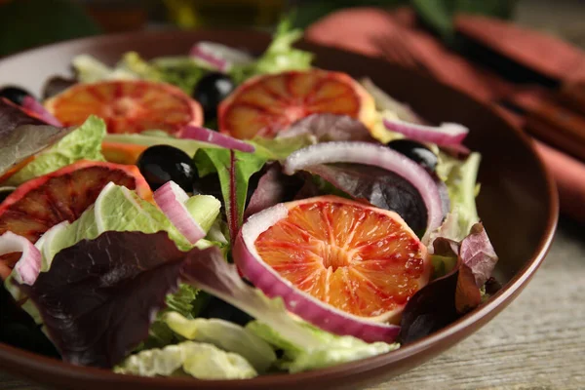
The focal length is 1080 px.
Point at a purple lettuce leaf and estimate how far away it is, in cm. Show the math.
Pixel: (106, 293)
Edge pixels: (50, 336), (173, 243)
Apparent span = √((173 − 50)² + (336 − 243)²) = 154 px
Actual span ≈ 4.7 cm
Depth = focal length × actual span ÷ apparent span = 1080 × 4.7 ÷ 154 = 33.0 cm
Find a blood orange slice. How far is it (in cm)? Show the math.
Pixel: (337, 256)
Edge pixels: (242, 235), (429, 276)
Apparent span = √((429 − 242)² + (276 − 235)²) = 191 px
Actual span ≈ 6.4 cm
Depth = focal length × actual span ÷ apparent span = 1080 × 6.4 ÷ 191 = 36.2 cm
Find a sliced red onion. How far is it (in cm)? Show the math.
Pixel: (295, 294)
Edge pixels: (239, 236), (391, 341)
Apparent span = √((391 − 239)² + (341 − 236)²) = 185 px
Actual span ≈ 5.8 cm
Depth = focal length × actual span ÷ apparent span = 1080 × 5.8 ÷ 185 = 33.9 cm
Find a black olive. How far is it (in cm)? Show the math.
Pixel: (167, 167)
Edge pixels: (138, 158), (196, 175)
Apparent span = √((196 − 138)² + (175 − 158)²) = 60 px
Actual span ≈ 2.2 cm
Depth = focal length × actual span ÷ apparent span = 1080 × 2.2 ÷ 60 = 39.6 cm
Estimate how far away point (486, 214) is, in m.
0.434
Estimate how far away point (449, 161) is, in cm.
45.3
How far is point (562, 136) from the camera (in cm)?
51.1
